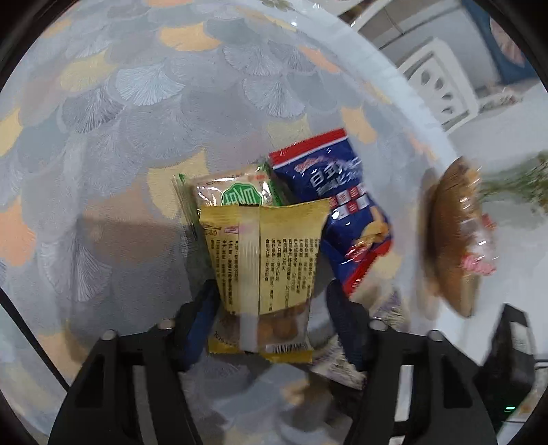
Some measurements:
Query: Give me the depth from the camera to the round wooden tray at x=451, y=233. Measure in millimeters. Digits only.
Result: 183
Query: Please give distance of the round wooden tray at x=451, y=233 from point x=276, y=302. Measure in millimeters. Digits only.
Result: 232
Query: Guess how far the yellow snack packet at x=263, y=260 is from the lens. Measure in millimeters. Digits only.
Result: 98
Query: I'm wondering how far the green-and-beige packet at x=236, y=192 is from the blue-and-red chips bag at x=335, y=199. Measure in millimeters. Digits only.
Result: 60
